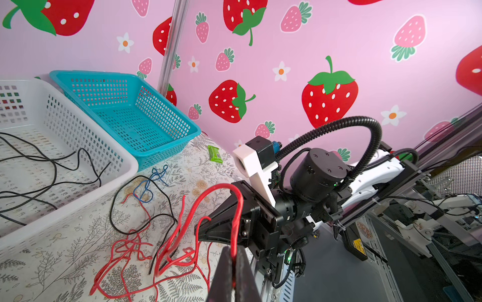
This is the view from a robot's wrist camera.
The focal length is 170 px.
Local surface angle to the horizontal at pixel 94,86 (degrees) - 79 degrees
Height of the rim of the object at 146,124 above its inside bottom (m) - 0.100 m
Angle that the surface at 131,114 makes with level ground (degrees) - 1 degree
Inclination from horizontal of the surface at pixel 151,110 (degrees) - 82 degrees
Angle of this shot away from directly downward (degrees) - 60 degrees
